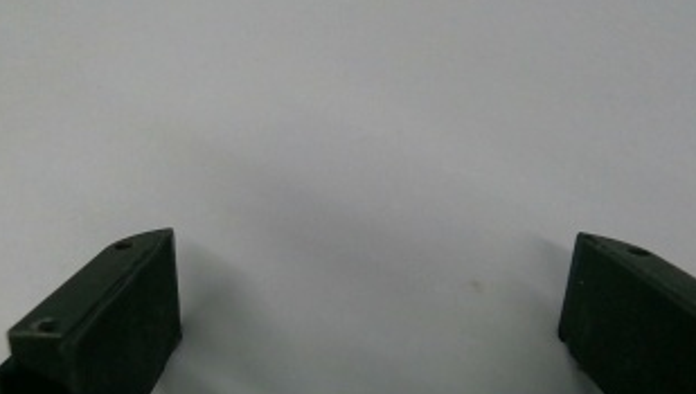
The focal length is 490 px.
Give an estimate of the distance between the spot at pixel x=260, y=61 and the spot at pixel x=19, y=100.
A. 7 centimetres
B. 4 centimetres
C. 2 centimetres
A
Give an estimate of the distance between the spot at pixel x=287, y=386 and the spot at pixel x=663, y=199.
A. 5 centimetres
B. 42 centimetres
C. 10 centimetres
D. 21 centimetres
C
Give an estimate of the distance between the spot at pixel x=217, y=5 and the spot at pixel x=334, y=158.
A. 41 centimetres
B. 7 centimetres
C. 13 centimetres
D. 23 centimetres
B
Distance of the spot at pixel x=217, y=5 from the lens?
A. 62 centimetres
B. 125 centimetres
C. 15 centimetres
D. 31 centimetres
C
